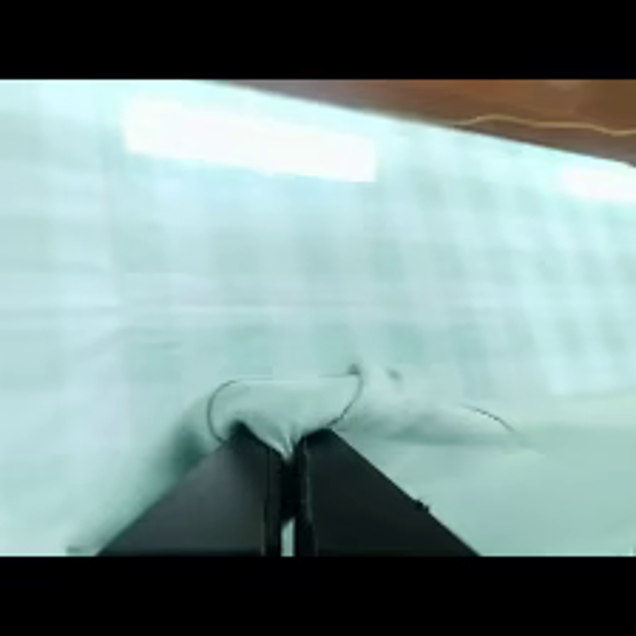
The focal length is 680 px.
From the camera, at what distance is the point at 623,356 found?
75.1cm

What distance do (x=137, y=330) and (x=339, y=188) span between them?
0.24 metres

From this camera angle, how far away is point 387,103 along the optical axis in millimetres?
671

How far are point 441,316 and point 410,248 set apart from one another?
0.231 ft

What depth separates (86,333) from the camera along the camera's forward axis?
17.66 inches

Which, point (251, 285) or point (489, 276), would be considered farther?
point (489, 276)

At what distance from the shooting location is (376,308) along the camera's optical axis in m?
0.59

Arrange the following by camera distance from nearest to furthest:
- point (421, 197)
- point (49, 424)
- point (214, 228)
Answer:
1. point (49, 424)
2. point (214, 228)
3. point (421, 197)

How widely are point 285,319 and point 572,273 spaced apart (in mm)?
387

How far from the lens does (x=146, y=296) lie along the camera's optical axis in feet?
1.58

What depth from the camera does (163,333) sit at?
0.48m

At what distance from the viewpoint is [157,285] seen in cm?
48.8

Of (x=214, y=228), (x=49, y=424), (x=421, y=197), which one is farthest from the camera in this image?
(x=421, y=197)

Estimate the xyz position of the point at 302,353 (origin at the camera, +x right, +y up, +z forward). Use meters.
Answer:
(0.005, -0.019, 0.535)

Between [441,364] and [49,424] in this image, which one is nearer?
[49,424]

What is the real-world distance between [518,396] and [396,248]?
0.18m

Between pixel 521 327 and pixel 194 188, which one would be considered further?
pixel 521 327

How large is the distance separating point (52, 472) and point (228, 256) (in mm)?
208

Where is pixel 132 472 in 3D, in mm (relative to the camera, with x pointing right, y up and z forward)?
(-104, -91, 431)

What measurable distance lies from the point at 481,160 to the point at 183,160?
35.6cm

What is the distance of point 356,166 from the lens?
0.63 metres

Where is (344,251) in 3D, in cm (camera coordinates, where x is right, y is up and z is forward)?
(4.2, 6.8, 59.6)

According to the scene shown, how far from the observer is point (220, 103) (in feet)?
1.88
